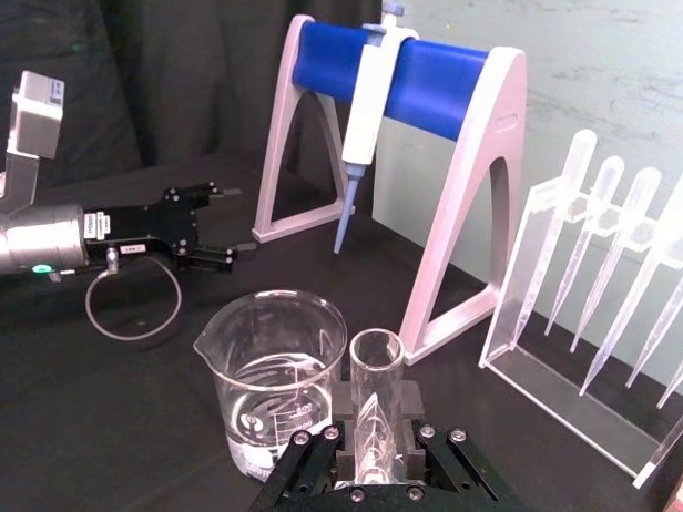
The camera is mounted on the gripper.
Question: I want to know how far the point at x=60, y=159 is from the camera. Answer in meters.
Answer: Approx. 0.712 meters

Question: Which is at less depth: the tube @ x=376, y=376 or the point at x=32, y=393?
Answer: The tube @ x=376, y=376

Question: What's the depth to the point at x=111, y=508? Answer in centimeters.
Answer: Approx. 30.3 centimeters

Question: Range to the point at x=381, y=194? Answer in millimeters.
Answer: Approx. 1080 millimeters

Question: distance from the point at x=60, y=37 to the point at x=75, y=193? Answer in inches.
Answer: Approx. 9.2 inches

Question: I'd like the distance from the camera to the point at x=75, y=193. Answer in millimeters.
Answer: Approx. 715 millimeters

